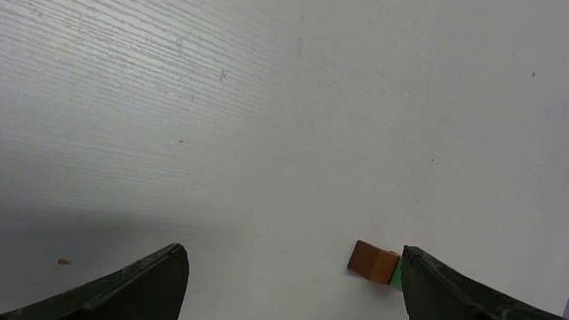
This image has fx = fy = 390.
From the image, the width of the brown block is estimated at 1 inch.
